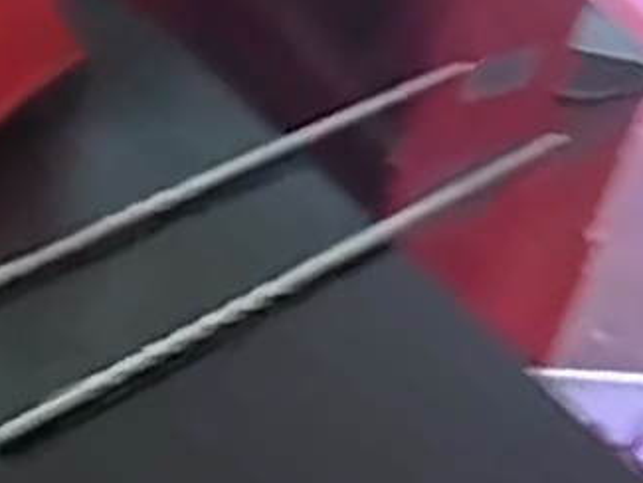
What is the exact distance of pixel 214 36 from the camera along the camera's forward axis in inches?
31.52

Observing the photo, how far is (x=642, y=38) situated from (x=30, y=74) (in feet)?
1.560

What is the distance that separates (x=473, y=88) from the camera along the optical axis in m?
0.751

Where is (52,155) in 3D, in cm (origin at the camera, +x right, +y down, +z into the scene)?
(-9.2, -2.9, 47.0)

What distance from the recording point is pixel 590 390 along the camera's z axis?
2.928 feet

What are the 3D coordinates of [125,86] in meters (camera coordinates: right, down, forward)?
(-0.067, -0.053, 0.473)

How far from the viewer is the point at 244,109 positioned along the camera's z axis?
0.484 m

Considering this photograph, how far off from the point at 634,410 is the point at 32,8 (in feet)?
1.880

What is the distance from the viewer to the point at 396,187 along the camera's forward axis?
0.750 m

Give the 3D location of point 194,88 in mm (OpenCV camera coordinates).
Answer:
(-44, -53, 479)

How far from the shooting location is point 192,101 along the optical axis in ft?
1.574

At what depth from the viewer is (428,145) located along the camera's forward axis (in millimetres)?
750

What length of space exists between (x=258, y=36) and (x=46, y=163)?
339mm

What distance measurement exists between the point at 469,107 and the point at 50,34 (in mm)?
359

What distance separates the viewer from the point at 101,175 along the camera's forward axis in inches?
18.83

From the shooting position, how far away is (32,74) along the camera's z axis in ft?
1.423
